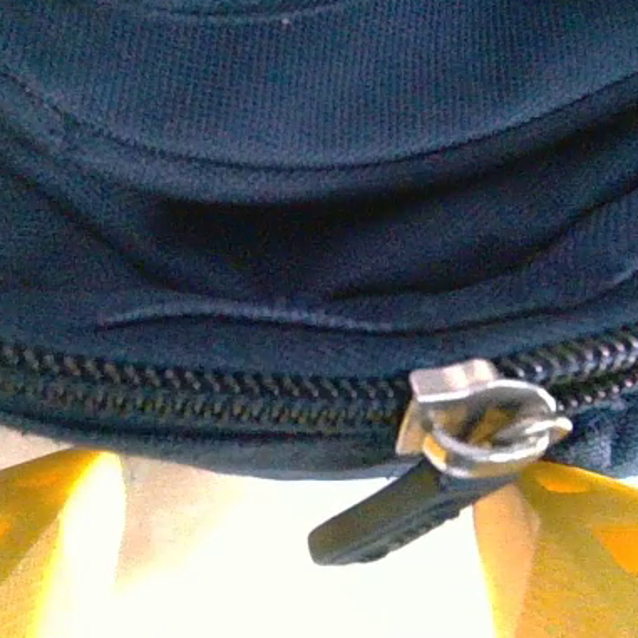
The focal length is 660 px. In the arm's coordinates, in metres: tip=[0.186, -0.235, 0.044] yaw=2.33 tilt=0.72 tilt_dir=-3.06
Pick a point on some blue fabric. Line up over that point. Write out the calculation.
Blue fabric: pixel (317, 106)
Spot straight below the gripper: (299, 482)
Error right in the picture ≈ -0.004 m
Error up in the picture ≈ 0.051 m
Picture right, in the arm's axes = (cos(yaw), sin(yaw)) = (cos(2.33), sin(2.33)) = (-0.688, 0.725)
Picture up, in the arm's axes = (-sin(yaw), cos(yaw)) = (-0.725, -0.688)
Move = error right × picture right + error up × picture up = -0.004 × (-0.688, 0.725) + 0.051 × (-0.725, -0.688) = (-0.034, -0.038) m
Target = tip + move = (0.186, -0.235) + (-0.034, -0.038) = (0.152, -0.273) m
Distance to move = √((-0.034)² + (-0.038)²) = 0.051 m
Lined up already (within 0.02 m)? 0.051 ≥ 0.02, so no
